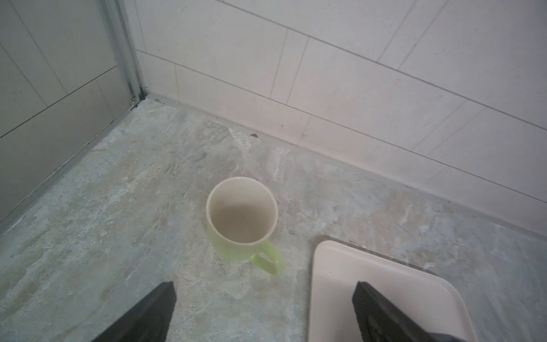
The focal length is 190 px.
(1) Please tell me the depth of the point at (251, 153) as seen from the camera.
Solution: Approximately 40.6 cm.
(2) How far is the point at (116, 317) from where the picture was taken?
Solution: Maybe 22.0 cm.
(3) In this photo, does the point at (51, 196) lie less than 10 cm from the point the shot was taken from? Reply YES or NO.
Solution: NO.
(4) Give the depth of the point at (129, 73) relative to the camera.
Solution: That's 39.7 cm.
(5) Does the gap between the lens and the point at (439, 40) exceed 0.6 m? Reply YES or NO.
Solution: NO.
